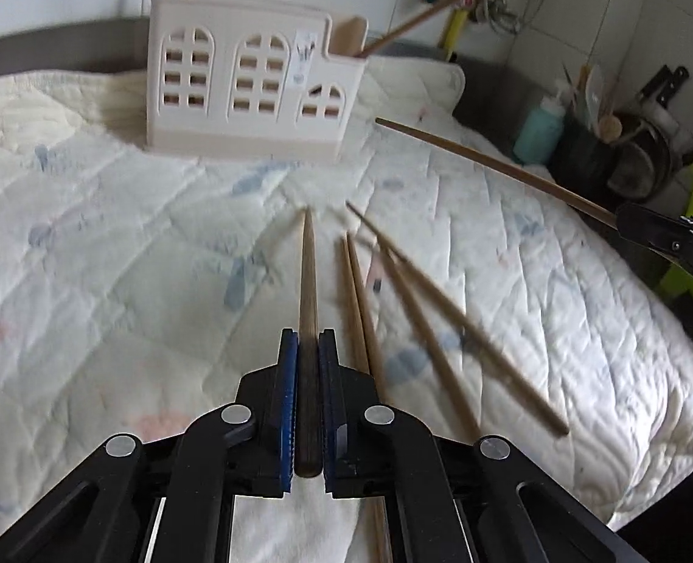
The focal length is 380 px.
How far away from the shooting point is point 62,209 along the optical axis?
0.21 m

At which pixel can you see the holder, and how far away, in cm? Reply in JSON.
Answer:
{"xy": [246, 90], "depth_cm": 27.3}

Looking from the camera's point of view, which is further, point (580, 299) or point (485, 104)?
point (485, 104)

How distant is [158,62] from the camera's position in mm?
234

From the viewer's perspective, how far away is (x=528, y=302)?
28.6 cm

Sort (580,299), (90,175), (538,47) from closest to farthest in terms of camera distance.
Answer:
(90,175) < (580,299) < (538,47)

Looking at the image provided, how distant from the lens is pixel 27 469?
104 mm

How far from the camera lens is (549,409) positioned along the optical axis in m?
0.21

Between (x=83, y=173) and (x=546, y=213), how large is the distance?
19.42 inches

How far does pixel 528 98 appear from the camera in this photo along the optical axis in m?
0.60

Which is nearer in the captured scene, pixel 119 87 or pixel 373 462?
pixel 373 462

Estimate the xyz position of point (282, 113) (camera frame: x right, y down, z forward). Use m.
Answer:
(-0.055, -0.146, 0.300)

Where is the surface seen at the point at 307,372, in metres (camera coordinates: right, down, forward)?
(-0.011, 0.028, 0.112)

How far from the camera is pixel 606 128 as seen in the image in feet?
1.62

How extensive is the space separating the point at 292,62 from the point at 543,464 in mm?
341

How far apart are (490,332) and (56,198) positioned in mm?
334

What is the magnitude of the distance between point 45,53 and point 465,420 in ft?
1.48

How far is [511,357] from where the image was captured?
0.24 m
